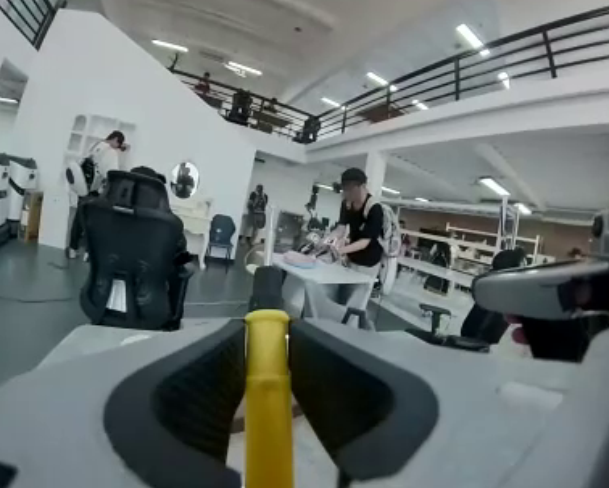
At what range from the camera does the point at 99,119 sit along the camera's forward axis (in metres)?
2.362

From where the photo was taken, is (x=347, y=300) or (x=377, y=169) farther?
(x=377, y=169)

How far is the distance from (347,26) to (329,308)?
21.680 ft

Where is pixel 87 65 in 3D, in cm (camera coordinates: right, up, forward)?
(-306.2, 248.2, 204.0)

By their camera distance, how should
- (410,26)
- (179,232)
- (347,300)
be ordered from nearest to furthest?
1. (179,232)
2. (347,300)
3. (410,26)

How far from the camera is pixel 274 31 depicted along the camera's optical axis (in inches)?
203.85

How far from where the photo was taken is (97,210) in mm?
851

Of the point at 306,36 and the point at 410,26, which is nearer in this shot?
the point at 410,26

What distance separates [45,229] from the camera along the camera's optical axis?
2.231 m

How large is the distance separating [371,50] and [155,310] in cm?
635.4

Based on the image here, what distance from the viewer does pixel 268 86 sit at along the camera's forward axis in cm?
758.9

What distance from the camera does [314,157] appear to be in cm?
553.2

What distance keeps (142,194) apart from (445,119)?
11.215 ft

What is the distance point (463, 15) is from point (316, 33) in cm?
381.8

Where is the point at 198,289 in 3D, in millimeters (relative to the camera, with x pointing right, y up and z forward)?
(-1209, -556, 2677)

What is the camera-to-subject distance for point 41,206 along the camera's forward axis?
2.139 m

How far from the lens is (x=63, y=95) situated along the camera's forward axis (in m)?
1.991
